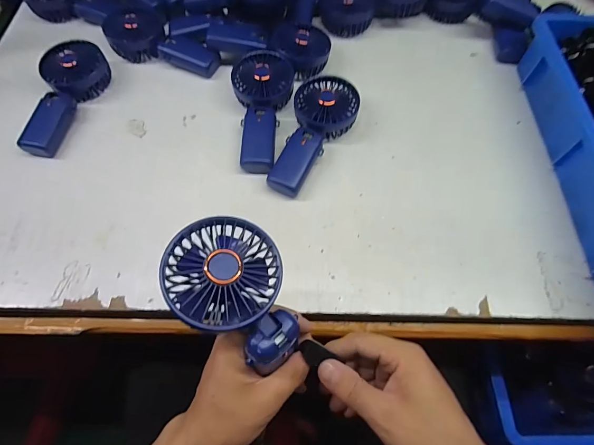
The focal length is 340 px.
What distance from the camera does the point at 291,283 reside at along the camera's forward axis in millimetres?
387

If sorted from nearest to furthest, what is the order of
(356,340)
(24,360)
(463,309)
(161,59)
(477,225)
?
1. (356,340)
2. (463,309)
3. (477,225)
4. (161,59)
5. (24,360)

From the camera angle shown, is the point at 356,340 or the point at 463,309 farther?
the point at 463,309

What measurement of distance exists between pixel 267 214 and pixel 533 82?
43.6cm

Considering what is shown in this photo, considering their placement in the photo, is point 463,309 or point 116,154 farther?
point 116,154

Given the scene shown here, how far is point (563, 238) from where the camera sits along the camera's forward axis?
0.41 meters

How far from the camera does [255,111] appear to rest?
0.47 meters

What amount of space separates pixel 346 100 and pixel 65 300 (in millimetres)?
416

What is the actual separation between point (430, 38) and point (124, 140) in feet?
1.74

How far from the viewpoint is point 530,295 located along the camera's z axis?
38.5cm

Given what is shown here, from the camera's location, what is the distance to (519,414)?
1.715 ft

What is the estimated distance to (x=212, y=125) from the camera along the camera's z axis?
485 mm

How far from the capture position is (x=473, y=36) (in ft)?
1.92

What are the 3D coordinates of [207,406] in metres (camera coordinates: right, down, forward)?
(-0.067, 0.139, 0.256)

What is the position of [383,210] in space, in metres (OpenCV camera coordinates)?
(0.110, -0.016, 0.433)

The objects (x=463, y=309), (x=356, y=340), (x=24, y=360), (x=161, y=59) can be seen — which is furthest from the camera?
(x=24, y=360)

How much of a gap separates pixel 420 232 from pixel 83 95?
0.52 meters

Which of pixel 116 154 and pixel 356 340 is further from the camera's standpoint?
pixel 116 154

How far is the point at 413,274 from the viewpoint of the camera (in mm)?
391

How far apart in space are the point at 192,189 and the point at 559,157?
18.90 inches

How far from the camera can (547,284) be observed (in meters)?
0.39

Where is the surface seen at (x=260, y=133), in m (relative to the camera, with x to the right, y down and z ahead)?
(-0.049, -0.119, 0.456)

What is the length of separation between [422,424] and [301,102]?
38.1 centimetres
